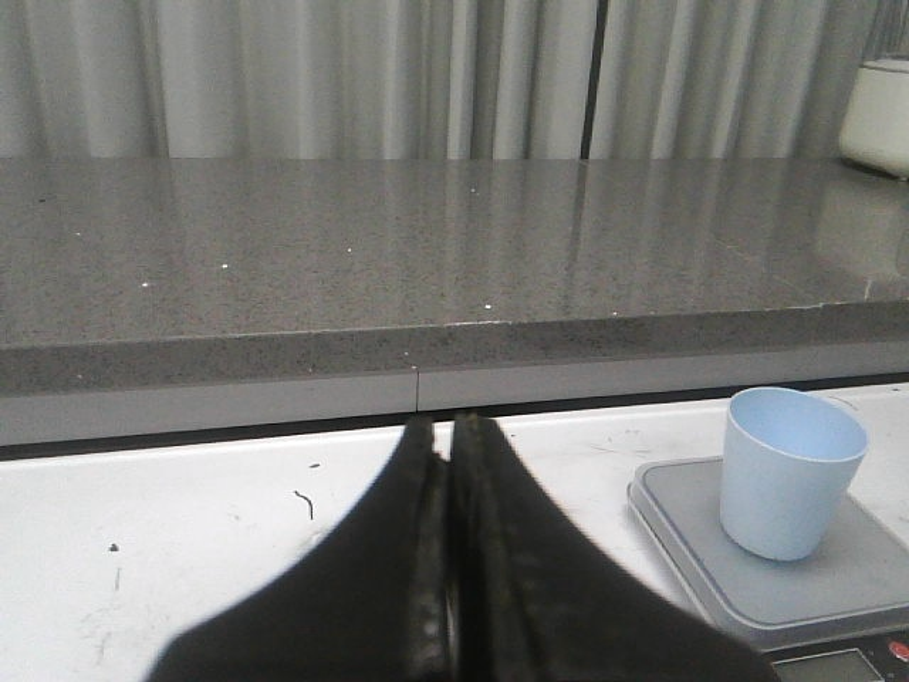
**Which direction, left or right, would you tug the cup to get it nearer the middle of the image?**
left

**If this photo were rotated 90 degrees clockwise, would the cup end up nearer the bottom or top?**
bottom

